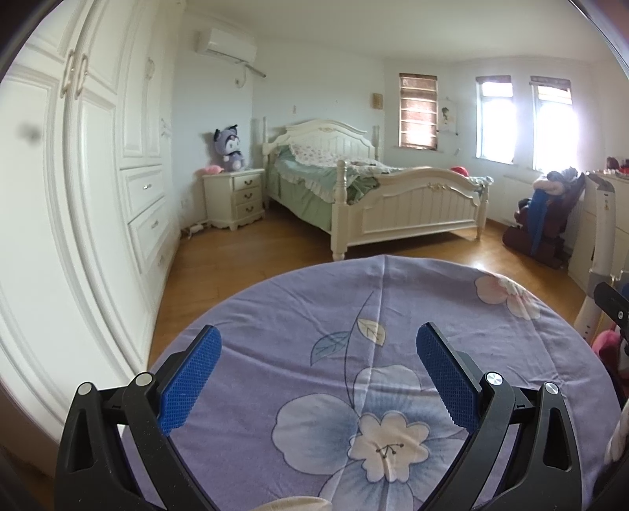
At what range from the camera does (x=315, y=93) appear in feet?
9.45

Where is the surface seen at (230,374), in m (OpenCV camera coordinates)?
(-0.079, 0.104, 0.199)

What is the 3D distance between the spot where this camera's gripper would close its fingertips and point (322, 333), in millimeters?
136

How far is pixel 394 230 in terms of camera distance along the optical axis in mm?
1717

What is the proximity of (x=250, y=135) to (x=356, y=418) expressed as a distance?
3.27 meters

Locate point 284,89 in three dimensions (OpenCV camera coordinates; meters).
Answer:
(-0.429, -2.377, 2.698)

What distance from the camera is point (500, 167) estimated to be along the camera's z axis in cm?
247.9

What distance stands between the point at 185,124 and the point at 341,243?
1.96m

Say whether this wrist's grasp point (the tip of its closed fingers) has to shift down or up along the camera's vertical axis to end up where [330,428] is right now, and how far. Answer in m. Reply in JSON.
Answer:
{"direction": "down", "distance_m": 0.094}

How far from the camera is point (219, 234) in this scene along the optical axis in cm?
230.4

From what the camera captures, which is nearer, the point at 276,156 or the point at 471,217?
the point at 471,217

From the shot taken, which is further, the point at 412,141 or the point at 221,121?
the point at 412,141

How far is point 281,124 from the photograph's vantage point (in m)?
2.91

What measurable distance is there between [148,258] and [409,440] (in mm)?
1280

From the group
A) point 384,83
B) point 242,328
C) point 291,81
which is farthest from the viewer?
point 384,83

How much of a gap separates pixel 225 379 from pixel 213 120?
2802 millimetres

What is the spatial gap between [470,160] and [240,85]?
133.90 inches

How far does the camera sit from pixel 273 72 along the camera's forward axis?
2.53 m

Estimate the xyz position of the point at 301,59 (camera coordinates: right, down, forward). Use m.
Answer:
(-0.200, -2.894, 2.566)

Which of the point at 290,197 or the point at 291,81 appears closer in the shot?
the point at 290,197

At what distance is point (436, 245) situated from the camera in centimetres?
201.5

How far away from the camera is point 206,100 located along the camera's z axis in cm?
201.2

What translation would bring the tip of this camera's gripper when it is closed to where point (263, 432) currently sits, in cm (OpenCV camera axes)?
(-4.0, 9.6, 2.0)

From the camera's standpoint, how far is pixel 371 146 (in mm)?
3500

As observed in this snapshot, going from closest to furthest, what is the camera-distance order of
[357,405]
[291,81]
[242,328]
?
1. [357,405]
2. [242,328]
3. [291,81]

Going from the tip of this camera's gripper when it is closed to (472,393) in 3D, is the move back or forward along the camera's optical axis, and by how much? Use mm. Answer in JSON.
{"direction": "back", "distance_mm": 73}

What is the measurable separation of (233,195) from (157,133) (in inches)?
43.55
